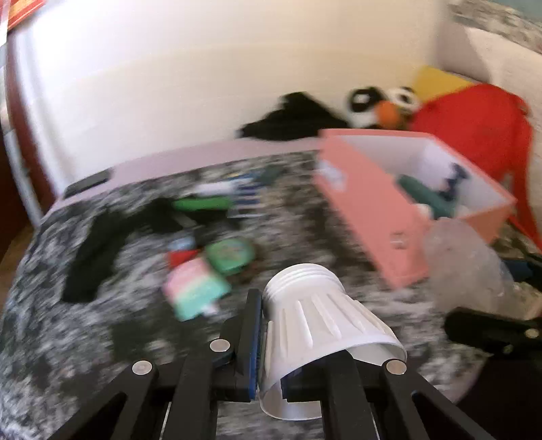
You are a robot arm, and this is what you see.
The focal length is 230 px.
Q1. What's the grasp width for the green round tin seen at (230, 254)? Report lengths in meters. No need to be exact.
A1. 0.07

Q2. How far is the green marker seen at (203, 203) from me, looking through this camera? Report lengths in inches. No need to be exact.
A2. 16

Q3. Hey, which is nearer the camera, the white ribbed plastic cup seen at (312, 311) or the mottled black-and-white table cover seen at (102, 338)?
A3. white ribbed plastic cup

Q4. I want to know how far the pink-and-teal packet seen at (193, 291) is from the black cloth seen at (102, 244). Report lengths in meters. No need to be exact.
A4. 0.24

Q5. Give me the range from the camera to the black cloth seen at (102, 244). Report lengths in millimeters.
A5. 370

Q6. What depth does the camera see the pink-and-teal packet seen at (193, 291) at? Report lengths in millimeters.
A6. 302

